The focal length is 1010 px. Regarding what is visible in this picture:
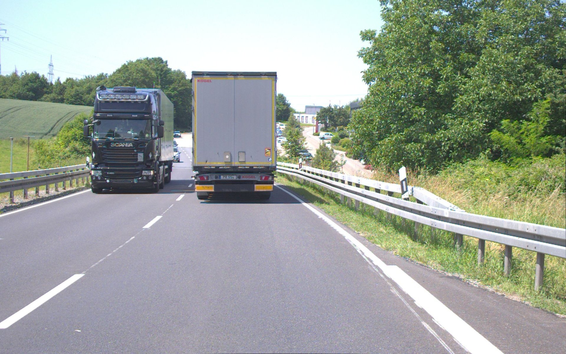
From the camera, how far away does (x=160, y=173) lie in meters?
38.7

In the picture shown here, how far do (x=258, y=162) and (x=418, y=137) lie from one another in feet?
61.8

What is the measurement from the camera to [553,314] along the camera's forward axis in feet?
33.0

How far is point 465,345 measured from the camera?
8.46 metres

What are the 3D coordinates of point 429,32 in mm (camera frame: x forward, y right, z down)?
(45330, 6662, -6299)

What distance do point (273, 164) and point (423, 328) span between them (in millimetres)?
20787

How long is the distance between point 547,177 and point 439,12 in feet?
62.6

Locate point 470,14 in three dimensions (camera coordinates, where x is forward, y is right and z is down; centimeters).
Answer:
(4675, 879, -728)

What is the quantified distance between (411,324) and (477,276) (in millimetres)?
3812

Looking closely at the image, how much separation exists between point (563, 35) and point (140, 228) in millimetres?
31046

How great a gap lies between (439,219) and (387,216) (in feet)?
23.8

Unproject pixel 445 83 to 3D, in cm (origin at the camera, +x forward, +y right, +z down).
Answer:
(4562, 741, -401)

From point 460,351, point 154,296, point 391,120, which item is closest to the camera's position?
point 460,351

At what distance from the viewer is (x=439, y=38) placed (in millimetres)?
45585

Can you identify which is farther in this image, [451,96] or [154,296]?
[451,96]

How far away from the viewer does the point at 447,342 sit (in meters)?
8.67

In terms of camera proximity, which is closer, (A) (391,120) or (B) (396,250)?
(B) (396,250)

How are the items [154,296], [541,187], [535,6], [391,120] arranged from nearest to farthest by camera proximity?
[154,296]
[541,187]
[535,6]
[391,120]

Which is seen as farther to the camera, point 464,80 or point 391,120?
point 391,120

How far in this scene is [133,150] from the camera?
126 feet

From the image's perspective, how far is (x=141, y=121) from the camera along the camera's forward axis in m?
40.5

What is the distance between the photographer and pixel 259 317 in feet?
32.1

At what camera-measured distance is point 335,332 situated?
900cm
